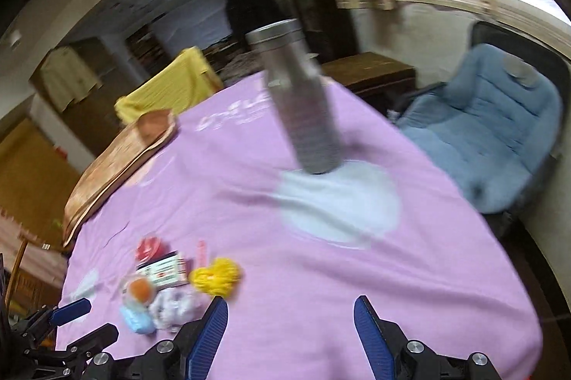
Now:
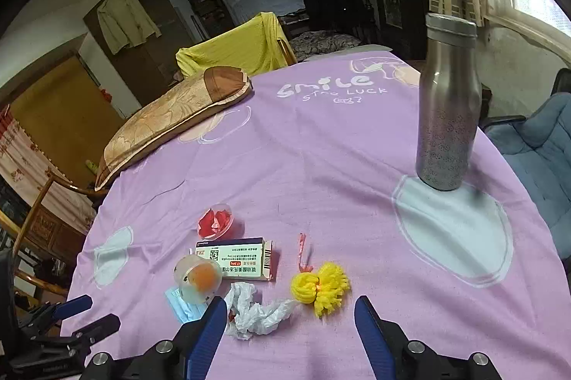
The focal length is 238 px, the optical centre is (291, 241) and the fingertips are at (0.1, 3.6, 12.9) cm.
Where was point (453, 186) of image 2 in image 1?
[330, 166]
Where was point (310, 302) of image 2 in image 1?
[208, 291]
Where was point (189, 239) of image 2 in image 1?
[135, 266]
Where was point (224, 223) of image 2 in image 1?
[152, 247]
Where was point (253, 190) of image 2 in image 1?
[175, 216]
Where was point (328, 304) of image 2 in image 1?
[218, 289]
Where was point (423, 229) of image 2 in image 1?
[300, 211]
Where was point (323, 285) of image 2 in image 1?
[215, 275]
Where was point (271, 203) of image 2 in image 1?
[187, 223]
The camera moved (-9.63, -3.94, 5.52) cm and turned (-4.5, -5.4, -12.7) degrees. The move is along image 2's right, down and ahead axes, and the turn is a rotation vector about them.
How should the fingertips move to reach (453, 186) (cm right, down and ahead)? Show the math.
Match in image 1: (330, 166)
Lens distortion: too large to triangulate
Depth by eye ≈ 23.9 cm
Right of the camera ≈ 20.2 cm
Down from the camera ≈ -6.8 cm
From the fingertips = (right, down, depth) - fingertips = (20.2, -6.8, 23.9) - (0.1, 3.6, 12.9) = (20.1, -10.4, 11.0) cm
Would the fingertips close on that exact spot? no
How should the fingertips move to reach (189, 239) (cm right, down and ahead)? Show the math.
Match in image 1: (135, 266)
Lens distortion: too large to triangulate
Depth by eye ≈ 33.4 cm
Right of the camera ≈ -15.2 cm
Down from the camera ≈ -0.3 cm
From the fingertips = (right, down, depth) - fingertips = (-15.2, -0.3, 33.4) - (0.1, 3.6, 12.9) = (-15.3, -3.9, 20.5) cm
Would the fingertips close on that exact spot? no
